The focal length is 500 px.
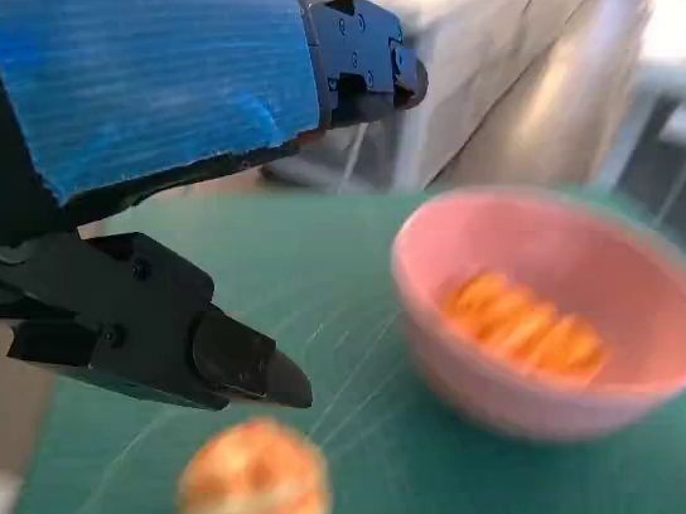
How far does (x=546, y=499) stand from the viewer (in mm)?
290

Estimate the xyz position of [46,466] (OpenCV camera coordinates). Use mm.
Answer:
(-168, 119, 270)

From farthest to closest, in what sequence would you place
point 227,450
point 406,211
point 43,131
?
point 406,211
point 227,450
point 43,131

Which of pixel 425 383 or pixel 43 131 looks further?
pixel 425 383

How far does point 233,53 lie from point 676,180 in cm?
137.9

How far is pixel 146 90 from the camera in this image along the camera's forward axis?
58 millimetres

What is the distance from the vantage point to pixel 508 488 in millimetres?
293

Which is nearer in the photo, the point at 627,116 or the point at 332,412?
the point at 332,412

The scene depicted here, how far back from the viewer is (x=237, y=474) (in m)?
0.23

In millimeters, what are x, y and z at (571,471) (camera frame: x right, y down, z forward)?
(143, 135, 306)

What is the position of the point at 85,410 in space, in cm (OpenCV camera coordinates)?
(-16.2, 9.6, 30.1)

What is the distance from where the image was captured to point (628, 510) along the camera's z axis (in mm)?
289

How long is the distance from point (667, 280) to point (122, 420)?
0.36m

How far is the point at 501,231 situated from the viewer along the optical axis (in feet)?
1.31

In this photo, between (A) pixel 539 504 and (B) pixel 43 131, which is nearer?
(B) pixel 43 131

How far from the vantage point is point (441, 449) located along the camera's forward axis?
12.14 inches

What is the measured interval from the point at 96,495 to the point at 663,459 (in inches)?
13.76

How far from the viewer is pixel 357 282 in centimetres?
42.9

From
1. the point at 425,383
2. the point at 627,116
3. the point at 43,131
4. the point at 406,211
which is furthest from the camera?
the point at 627,116

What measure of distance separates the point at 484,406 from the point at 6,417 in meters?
0.29

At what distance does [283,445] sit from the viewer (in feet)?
0.82

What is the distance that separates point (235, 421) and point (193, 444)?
1.12 inches

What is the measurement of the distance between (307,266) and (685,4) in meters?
1.28
